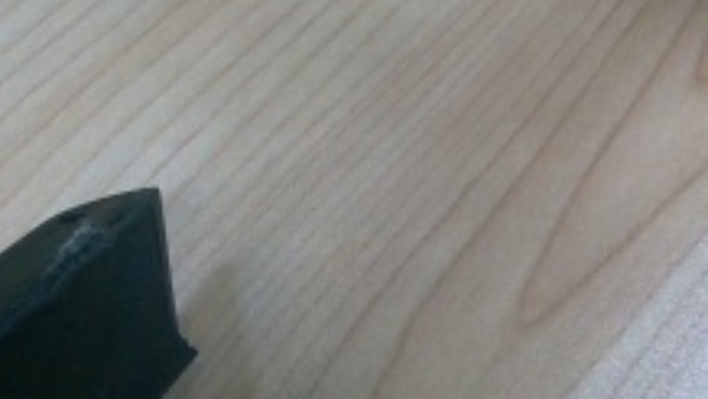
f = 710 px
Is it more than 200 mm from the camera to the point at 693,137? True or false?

False

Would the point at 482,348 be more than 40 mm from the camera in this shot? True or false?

True

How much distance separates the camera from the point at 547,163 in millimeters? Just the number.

104

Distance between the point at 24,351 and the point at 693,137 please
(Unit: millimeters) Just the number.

92

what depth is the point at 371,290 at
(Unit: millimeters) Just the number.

99

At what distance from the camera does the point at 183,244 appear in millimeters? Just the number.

105

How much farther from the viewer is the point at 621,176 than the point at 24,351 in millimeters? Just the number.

37

